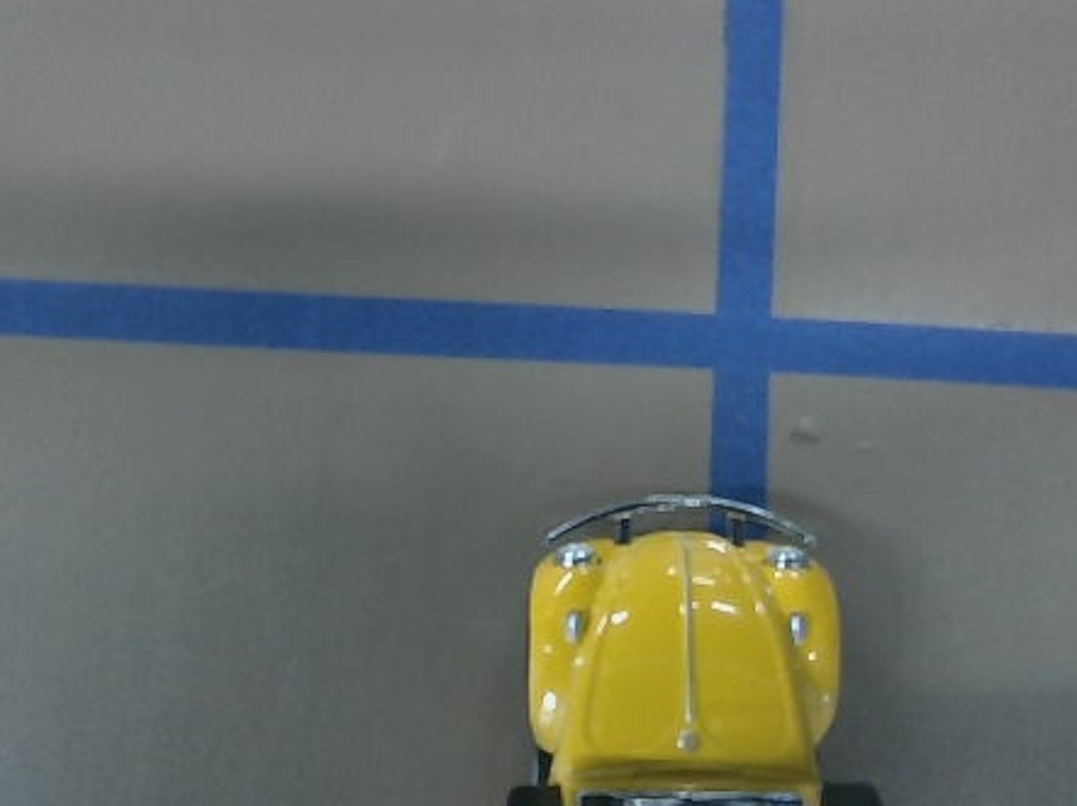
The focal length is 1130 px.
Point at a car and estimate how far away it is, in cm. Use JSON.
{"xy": [683, 639], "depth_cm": 15.1}
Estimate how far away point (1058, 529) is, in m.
0.196
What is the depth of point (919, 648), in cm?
19.2
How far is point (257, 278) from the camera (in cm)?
19.9
